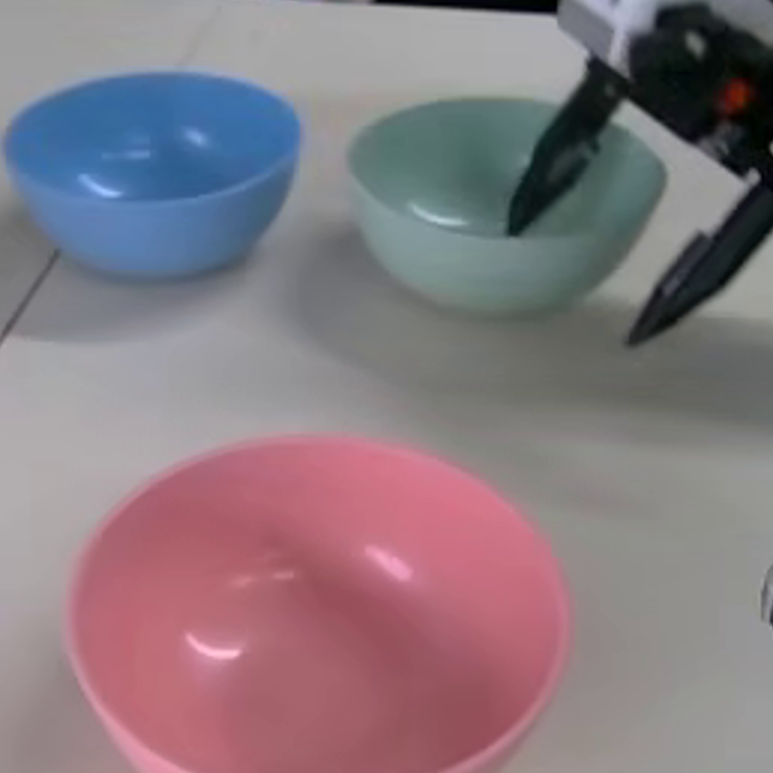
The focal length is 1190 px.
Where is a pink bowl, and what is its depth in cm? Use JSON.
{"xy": [322, 627], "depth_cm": 33.9}
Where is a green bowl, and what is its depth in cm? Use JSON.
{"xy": [435, 172], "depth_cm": 50.3}
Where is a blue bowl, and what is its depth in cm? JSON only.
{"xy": [190, 148], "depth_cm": 51.9}
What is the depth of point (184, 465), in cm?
32.9
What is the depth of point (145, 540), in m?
0.329
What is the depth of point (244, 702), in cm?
32.1
